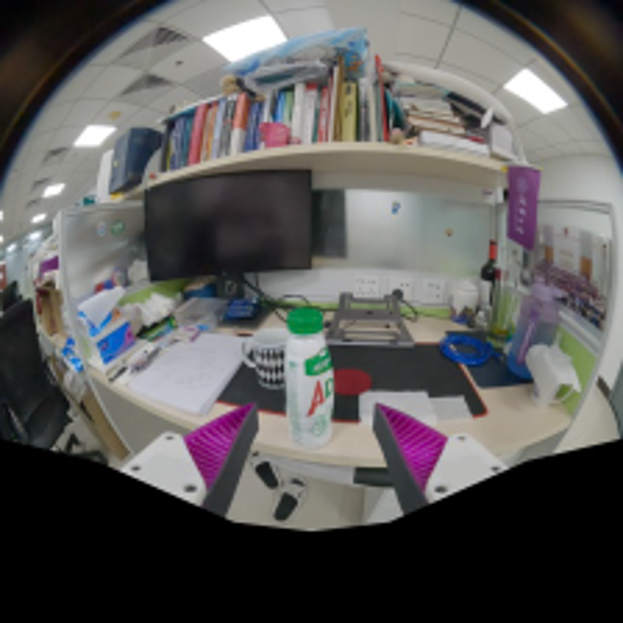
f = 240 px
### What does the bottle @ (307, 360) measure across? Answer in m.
0.049

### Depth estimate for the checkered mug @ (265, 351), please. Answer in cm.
41.2

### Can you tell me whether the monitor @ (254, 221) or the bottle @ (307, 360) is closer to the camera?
bottle

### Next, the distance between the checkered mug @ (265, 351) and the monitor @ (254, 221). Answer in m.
0.461

